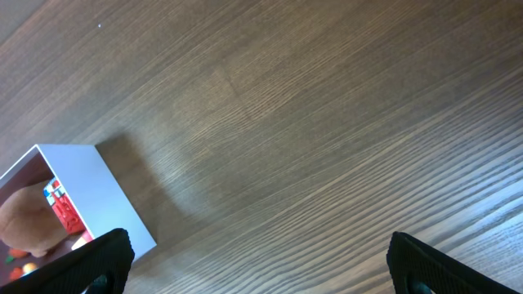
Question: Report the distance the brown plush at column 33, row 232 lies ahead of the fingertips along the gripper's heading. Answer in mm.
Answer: Roughly 203 millimeters.

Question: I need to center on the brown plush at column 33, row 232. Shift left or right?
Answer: I'm going with left.

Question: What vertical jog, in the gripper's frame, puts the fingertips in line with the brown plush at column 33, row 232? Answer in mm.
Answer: Shift 184 millimeters down.

